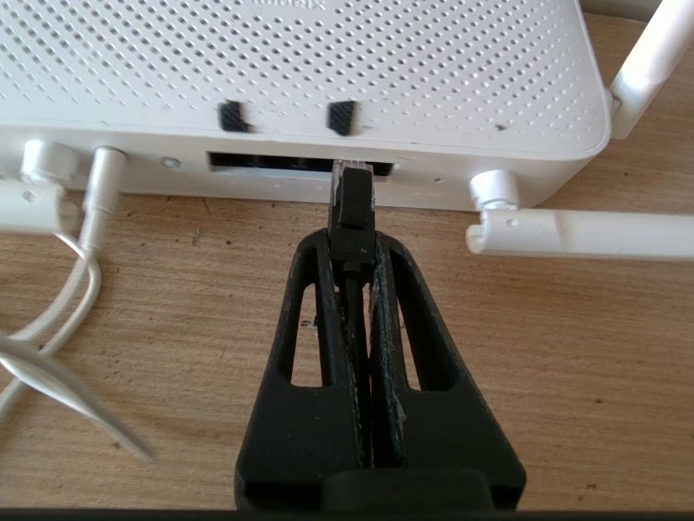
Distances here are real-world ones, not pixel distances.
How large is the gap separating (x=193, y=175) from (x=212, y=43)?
0.040 meters

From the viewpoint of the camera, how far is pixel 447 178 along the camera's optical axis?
149mm

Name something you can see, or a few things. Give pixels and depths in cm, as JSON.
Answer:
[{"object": "flat white perforated router", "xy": [274, 80], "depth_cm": 13.7}]

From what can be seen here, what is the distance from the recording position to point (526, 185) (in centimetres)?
15.2

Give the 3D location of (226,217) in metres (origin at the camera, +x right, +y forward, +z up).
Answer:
(-0.042, 0.159, 0.015)

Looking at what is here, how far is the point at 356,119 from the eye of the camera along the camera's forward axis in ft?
0.444

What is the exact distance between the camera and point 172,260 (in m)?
0.151

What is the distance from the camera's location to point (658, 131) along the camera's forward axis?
199 mm

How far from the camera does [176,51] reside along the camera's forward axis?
138mm

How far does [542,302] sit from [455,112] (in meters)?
0.069

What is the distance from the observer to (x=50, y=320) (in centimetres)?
13.5

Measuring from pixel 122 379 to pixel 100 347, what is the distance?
1.2cm

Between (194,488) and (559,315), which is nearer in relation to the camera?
(194,488)

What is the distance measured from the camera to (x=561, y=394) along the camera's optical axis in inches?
5.88

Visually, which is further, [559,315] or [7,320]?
[559,315]

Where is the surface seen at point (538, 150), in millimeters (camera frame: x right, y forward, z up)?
(54, 140, 31)
